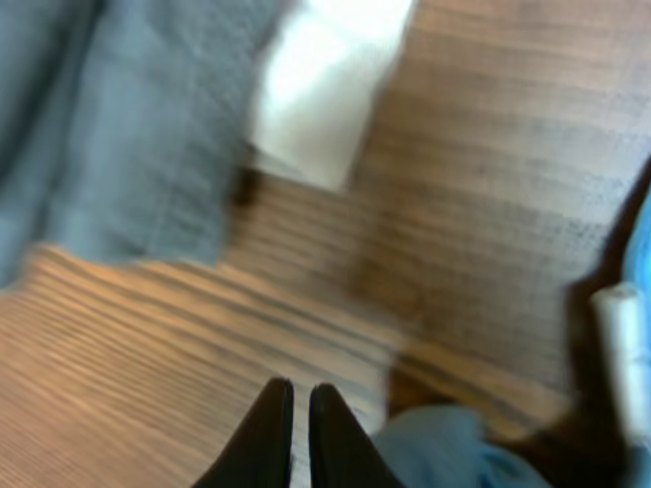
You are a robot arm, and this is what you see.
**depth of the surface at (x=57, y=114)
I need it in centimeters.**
Maybe 8.5 centimeters.

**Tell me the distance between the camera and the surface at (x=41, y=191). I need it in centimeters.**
I'd say 8.8 centimeters.

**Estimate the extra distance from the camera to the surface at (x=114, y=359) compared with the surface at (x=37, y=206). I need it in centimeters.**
Something like 6.3 centimeters.

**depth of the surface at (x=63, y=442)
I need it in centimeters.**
The depth is 16.2 centimeters.

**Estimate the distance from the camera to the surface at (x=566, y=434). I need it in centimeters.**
I'd say 11.3 centimeters.

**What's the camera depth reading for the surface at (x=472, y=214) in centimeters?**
Its depth is about 11.5 centimeters.

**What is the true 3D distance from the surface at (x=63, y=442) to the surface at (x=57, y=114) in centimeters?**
Roughly 13.7 centimeters in a straight line.

